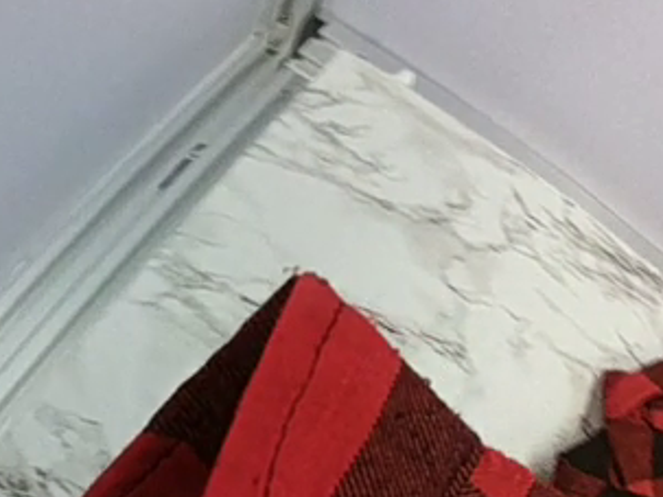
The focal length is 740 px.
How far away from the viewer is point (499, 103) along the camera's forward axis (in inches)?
20.18

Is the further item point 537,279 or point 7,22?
point 537,279

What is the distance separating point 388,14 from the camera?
0.507m

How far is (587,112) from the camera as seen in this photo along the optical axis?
1.578 feet

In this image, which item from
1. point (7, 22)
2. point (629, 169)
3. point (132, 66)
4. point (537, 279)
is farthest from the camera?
point (629, 169)

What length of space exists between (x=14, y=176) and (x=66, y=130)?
38mm

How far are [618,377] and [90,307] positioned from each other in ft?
0.988

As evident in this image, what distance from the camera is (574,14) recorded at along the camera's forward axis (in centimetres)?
43.8

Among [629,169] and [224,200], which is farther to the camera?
[629,169]

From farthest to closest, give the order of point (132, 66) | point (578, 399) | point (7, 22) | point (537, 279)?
point (537, 279)
point (578, 399)
point (132, 66)
point (7, 22)

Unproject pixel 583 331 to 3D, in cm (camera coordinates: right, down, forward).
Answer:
(15.6, 4.9, 43.7)

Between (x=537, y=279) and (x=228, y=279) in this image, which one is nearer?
(x=228, y=279)

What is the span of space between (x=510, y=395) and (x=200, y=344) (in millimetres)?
173

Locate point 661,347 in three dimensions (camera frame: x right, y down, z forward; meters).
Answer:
(0.220, 0.061, 0.455)

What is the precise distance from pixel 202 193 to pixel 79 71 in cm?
10.3

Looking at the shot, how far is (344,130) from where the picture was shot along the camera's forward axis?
457 mm

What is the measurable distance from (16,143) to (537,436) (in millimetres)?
307

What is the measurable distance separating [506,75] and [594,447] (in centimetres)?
25.7

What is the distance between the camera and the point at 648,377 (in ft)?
1.363

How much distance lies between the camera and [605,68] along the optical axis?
45.3 cm

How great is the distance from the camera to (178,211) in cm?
39.3

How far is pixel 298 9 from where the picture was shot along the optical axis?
514 millimetres

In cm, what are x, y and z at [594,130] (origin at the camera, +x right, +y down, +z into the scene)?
(18.1, -8.3, 48.7)
